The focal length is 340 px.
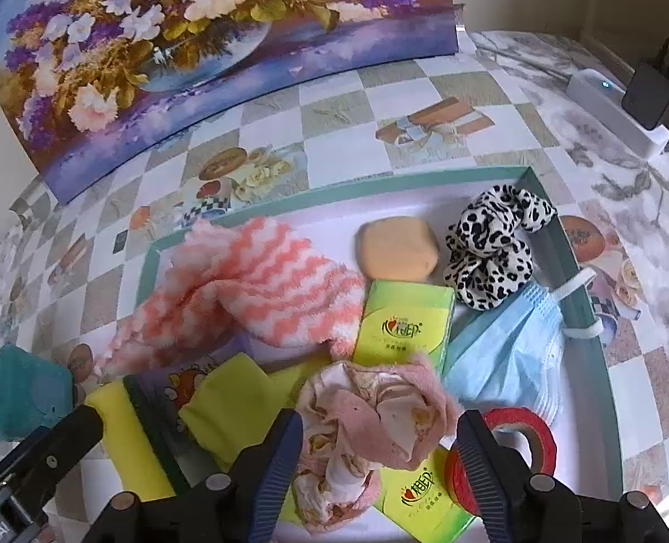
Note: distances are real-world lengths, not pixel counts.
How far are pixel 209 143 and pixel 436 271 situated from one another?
0.922 feet

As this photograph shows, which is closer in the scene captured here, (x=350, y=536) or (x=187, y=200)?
(x=350, y=536)

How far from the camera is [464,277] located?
0.175 m

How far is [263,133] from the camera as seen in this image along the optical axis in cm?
32.3

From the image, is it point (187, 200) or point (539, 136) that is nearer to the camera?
point (539, 136)

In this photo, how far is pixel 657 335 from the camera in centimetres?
15.3

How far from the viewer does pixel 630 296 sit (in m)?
0.170

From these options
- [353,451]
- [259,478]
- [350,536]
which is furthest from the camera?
[350,536]

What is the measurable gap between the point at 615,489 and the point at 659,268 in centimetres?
17.0

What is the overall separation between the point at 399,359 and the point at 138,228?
0.967ft

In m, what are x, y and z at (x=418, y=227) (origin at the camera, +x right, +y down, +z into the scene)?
(0.052, -0.029, 0.211)

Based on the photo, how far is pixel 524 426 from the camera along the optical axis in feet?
0.444

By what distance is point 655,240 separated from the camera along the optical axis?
0.595 feet

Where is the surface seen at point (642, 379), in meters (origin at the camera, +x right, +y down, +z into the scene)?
(0.196, 0.061, 0.145)

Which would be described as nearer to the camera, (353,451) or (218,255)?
(353,451)

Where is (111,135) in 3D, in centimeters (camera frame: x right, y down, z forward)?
(-30.0, -19.2, 36.2)

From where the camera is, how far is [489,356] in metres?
0.161

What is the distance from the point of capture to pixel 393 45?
1.065 feet

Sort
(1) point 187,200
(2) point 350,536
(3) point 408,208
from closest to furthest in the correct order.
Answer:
(2) point 350,536, (3) point 408,208, (1) point 187,200

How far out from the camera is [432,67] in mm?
318

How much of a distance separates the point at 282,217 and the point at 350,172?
68 millimetres

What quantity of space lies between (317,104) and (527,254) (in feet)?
0.851

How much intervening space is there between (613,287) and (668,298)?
0.182 ft
